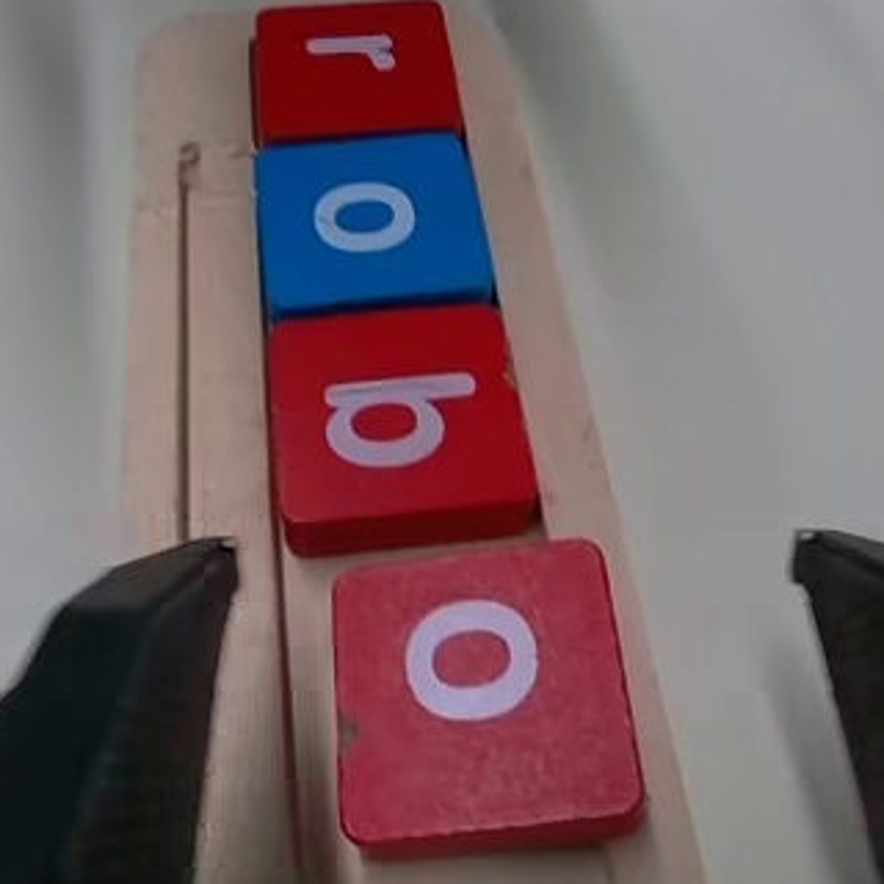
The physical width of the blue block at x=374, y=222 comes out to 3 cm.
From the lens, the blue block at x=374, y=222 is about 16 cm away.
